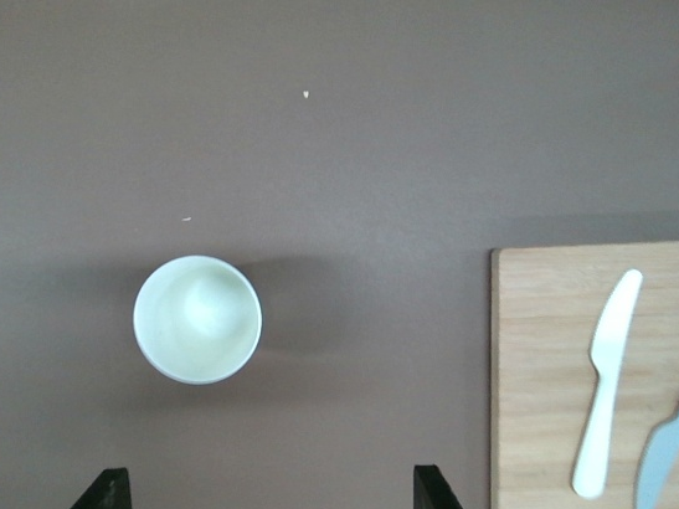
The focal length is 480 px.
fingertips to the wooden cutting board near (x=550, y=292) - right: 19.3 centimetres / up: 4.4 centimetres / forward: 18.9 centimetres
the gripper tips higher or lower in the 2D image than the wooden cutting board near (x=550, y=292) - lower
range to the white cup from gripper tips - 21.5 centimetres
